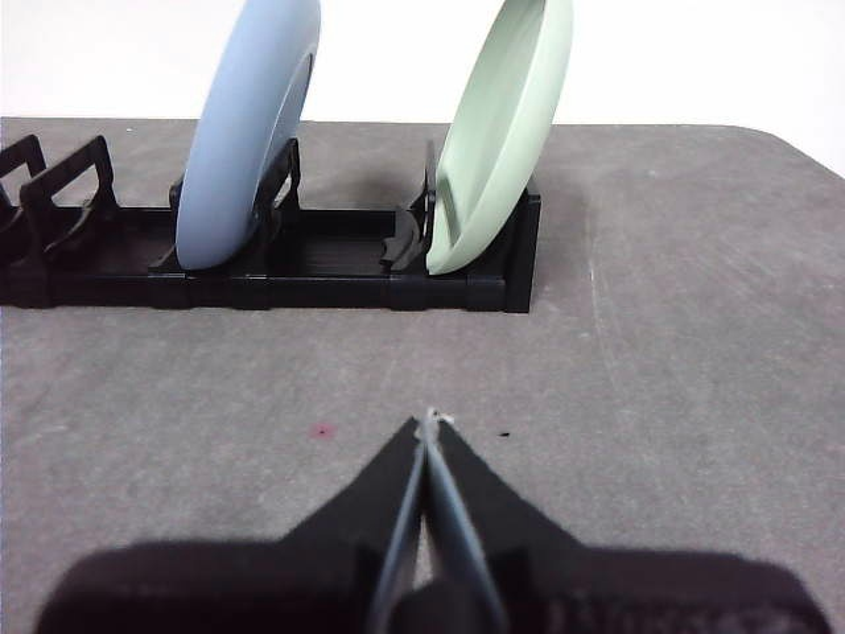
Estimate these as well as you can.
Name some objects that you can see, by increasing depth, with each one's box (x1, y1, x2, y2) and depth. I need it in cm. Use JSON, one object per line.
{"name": "light blue plate", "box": [176, 0, 321, 269], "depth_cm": 29.4}
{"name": "light green plate", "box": [426, 0, 573, 275], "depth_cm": 32.2}
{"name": "black dish rack", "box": [0, 136, 541, 313], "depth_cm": 42.9}

